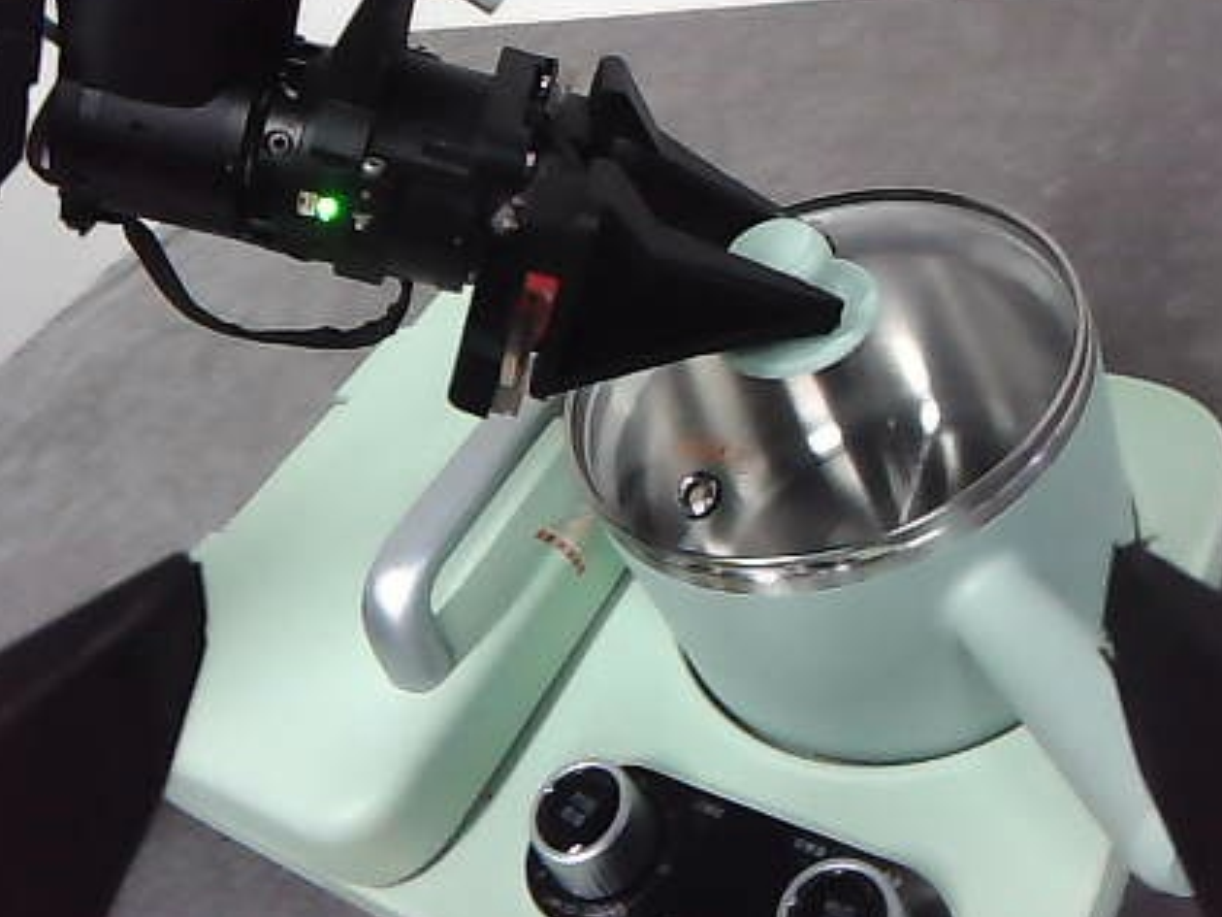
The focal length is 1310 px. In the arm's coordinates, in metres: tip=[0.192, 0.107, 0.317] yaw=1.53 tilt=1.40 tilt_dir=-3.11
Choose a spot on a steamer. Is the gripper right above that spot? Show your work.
Steamer: at (865, 636)
Going straight down, the gripper lands: below the picture
Error right in the picture ≈ -0.015 m
Error up in the picture ≈ 0.154 m
Picture right, in the arm's axes = (cos(yaw), sin(yaw)) = (cos(1.53), sin(1.53)) = (0.041, 0.999)
Picture up, in the arm's axes = (-sin(yaw), cos(yaw)) = (-0.999, 0.041)
Move = error right × picture right + error up × picture up = -0.015 × (0.041, 0.999) + 0.154 × (-0.999, 0.041) = (-0.154, -0.009) m
Target = tip + move = (0.192, 0.107) + (-0.154, -0.009) = (0.038, 0.098) m
Length of the move = √((-0.154)² + (-0.009)²) = 0.154 m
Lined up (within 0.02 m)? 0.154 ≥ 0.02, so no
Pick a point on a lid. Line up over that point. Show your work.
Lid: at (923, 315)
Going straight down, the gripper lands: below the picture
Error right in the picture ≈ 0.026 m
Error up in the picture ≈ 0.223 m
Picture right, in the arm's axes = (cos(yaw), sin(yaw)) = (cos(1.53), sin(1.53)) = (0.041, 0.999)
Picture up, in the arm's axes = (-sin(yaw), cos(yaw)) = (-0.999, 0.041)
Move = error right × picture right + error up × picture up = 0.026 × (0.041, 0.999) + 0.223 × (-0.999, 0.041) = (-0.222, 0.035) m
Target = tip + move = (0.192, 0.107) + (-0.222, 0.035) = (-0.030, 0.142) m
Length of the move = √((-0.222)² + 0.035²) = 0.225 m
Already lined up (within 0.02 m)? 0.225 ≥ 0.02, so no
